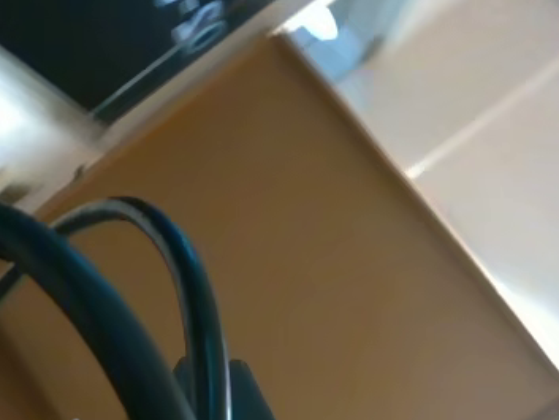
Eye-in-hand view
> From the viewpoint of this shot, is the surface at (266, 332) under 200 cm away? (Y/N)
Y
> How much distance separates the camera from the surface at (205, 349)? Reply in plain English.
8.6 cm or so.
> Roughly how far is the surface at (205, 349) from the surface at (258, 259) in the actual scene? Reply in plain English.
They're about 89.2 cm apart.
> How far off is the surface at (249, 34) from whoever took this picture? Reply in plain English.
Roughly 102.0 cm.
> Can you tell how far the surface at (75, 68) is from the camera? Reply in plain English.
75.6 cm from the camera.
